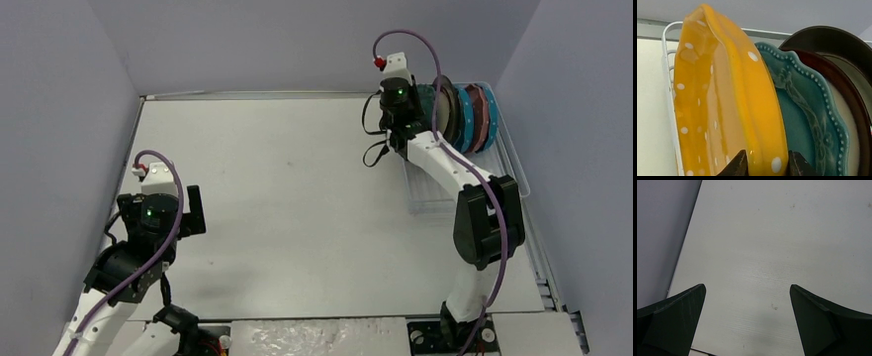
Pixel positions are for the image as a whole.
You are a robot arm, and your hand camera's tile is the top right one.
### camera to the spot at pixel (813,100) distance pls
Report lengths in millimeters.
213mm

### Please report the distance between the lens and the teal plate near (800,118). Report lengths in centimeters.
23cm

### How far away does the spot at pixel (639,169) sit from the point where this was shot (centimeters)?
31cm

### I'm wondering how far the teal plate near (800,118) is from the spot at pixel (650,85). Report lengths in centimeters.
22cm

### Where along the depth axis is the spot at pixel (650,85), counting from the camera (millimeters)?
364mm

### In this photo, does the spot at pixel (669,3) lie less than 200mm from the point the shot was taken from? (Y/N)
N

